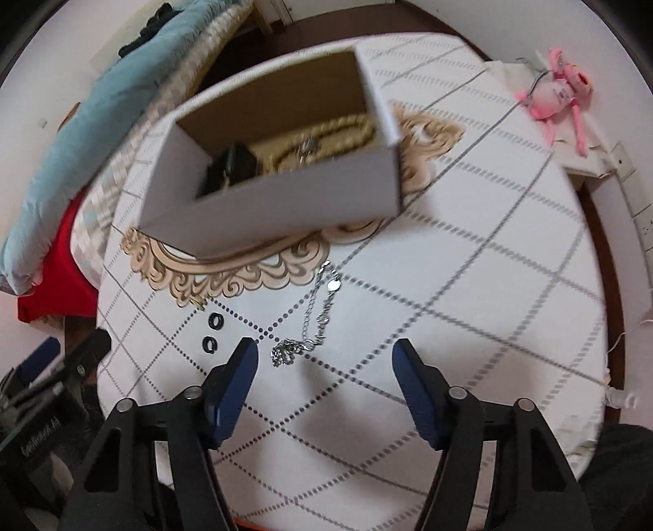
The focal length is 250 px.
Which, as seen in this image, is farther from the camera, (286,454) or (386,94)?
(386,94)

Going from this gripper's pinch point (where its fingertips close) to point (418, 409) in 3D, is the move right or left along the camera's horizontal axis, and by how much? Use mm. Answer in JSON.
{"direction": "right", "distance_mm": 33}

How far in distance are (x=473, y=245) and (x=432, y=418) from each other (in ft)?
0.389

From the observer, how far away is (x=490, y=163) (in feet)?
0.491

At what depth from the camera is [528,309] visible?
122mm

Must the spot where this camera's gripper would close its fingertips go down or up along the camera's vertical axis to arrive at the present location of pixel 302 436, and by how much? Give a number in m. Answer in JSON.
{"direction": "down", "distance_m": 0.070}

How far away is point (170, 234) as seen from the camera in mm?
153

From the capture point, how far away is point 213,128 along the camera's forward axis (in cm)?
19.0

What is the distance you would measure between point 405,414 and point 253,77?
26.5 centimetres

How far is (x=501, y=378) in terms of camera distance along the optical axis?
11.8 centimetres

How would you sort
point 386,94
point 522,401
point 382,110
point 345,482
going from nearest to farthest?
point 522,401, point 382,110, point 345,482, point 386,94

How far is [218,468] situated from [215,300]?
0.480 feet

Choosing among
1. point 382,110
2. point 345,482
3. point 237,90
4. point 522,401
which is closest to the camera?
point 522,401

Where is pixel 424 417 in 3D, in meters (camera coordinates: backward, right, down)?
(-0.073, 0.034, 0.048)

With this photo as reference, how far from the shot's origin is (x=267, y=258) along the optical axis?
0.597ft

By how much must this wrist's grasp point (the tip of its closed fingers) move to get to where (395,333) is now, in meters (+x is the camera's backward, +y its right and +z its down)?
(-0.016, 0.042, -0.003)

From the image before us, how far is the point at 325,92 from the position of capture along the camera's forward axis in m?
0.170

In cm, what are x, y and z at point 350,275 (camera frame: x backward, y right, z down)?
(-16.2, 1.7, -0.2)

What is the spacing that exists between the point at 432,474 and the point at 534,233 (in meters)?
0.177

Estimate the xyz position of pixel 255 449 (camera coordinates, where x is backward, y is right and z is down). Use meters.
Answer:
(-0.150, -0.051, 0.127)

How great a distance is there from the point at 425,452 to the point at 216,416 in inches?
5.08

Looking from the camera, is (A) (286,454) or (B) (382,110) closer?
(B) (382,110)

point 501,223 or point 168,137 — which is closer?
point 501,223

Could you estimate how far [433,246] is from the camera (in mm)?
150

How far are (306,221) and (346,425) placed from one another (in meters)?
0.134

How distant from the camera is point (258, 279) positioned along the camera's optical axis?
7.09 inches

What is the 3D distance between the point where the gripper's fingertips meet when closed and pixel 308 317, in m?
0.037
